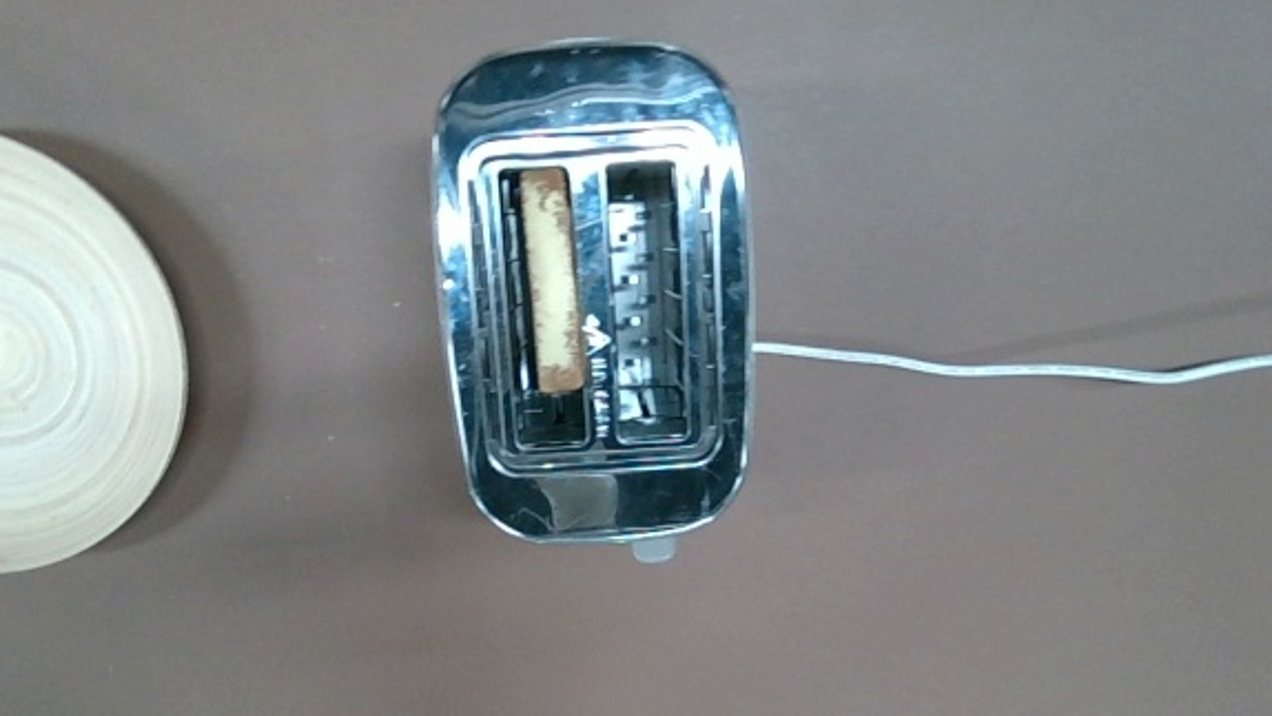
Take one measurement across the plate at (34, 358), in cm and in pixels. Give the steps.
Physical span ≈ 28.8 cm
Edges: (35, 151), (35, 566)
Apparent span = 566 − 151 = 415 px
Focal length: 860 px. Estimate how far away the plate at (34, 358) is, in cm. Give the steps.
Depth = focal length × physical span / apparent span = 860 × 28.8 / 415 = 59.7 cm
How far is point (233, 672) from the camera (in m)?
0.667
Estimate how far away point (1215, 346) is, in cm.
61.5
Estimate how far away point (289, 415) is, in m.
0.624
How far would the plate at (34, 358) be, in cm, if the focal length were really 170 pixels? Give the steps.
Depth = focal length × physical span / apparent span = 170 × 28.8 / 415 = 11.8 cm
